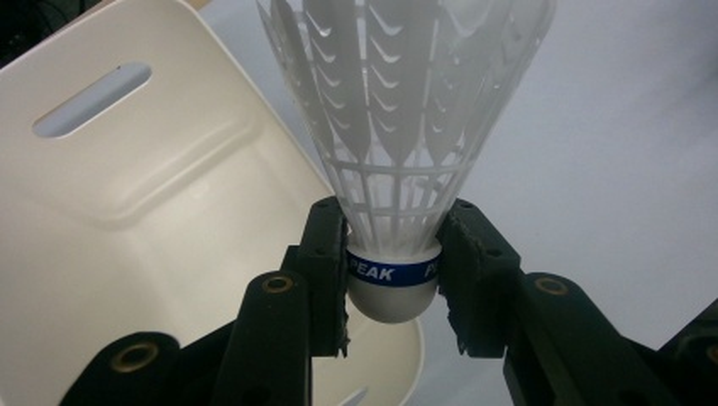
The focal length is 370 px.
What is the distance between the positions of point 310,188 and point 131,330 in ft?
0.636

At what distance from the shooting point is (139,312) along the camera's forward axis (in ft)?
1.019

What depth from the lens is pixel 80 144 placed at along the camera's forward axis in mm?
266

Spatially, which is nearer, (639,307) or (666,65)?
(639,307)

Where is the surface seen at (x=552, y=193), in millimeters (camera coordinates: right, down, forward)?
(170, -8, 318)

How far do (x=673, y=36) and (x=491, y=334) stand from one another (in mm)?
416

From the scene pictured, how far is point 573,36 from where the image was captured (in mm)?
343

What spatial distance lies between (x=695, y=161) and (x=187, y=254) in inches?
17.75

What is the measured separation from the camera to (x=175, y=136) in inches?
12.53

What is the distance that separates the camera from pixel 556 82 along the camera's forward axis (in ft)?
1.102

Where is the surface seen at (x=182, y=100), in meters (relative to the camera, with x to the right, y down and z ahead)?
(-0.138, -0.080, 0.288)

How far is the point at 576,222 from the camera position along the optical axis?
1.027 feet

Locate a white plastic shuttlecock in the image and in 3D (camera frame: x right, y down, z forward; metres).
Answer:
(398, 134), at (0.007, -0.011, 0.060)

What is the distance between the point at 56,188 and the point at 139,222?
67mm

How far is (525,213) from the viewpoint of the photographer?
0.316 metres

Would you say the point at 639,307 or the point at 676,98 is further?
the point at 676,98

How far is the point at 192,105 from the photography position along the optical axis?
0.299m
